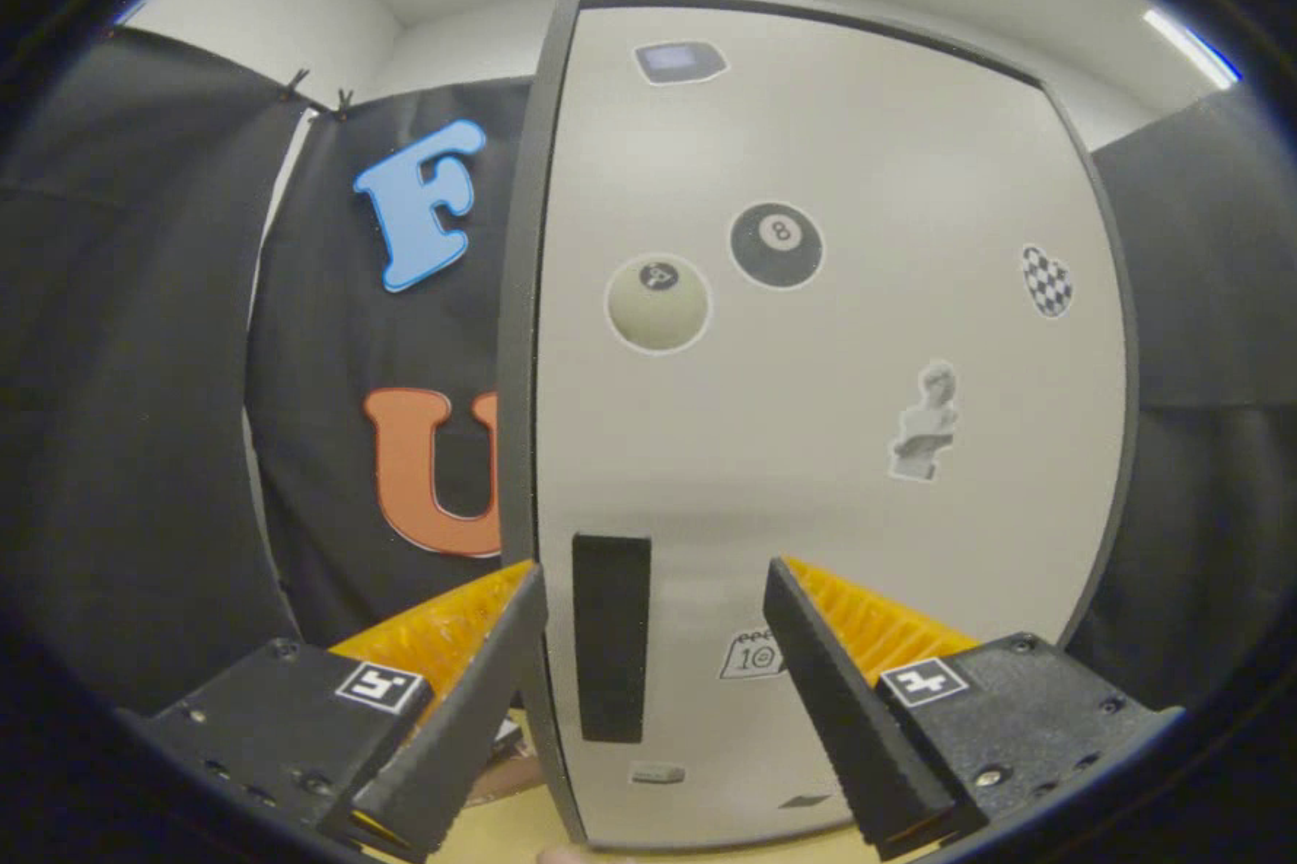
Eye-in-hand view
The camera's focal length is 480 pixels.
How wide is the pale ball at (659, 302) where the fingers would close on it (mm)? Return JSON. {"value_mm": 42}
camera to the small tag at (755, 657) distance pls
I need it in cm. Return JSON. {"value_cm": 19.2}
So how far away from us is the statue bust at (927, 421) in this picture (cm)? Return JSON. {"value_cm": 19.4}
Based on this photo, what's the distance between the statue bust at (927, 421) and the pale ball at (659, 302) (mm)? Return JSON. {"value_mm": 138}
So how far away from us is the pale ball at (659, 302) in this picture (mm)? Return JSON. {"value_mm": 191}
